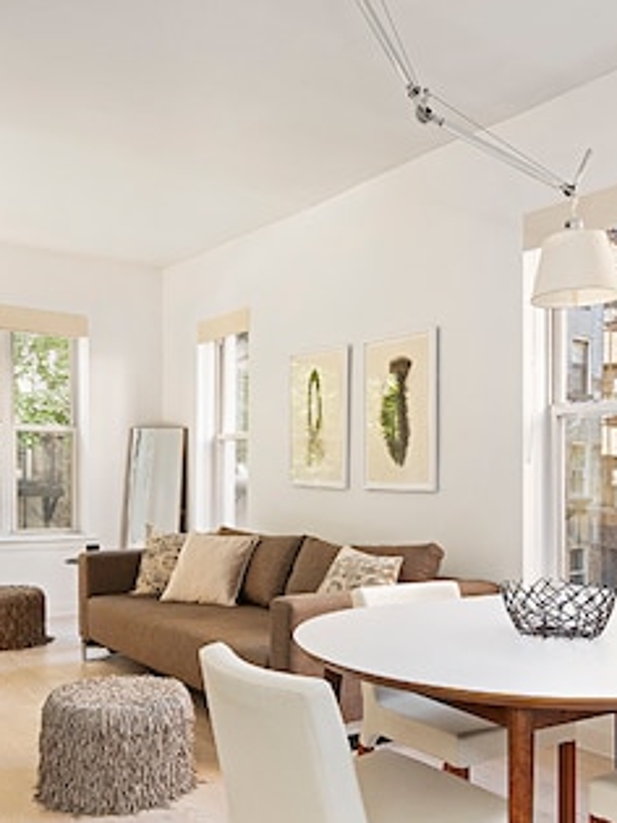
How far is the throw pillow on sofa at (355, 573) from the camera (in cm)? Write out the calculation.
Edge pixels: (327, 570), (401, 567)
Physical span ≈ 31.8 cm
Span in pixels = sqrt((401 - 327)^2 + (570 - 567)^2) = 74 px
Focal length ≈ 870 px
Depth = focal length * physical span / span in pixels = 870 * 31.8 / 74 = 373.9 cm
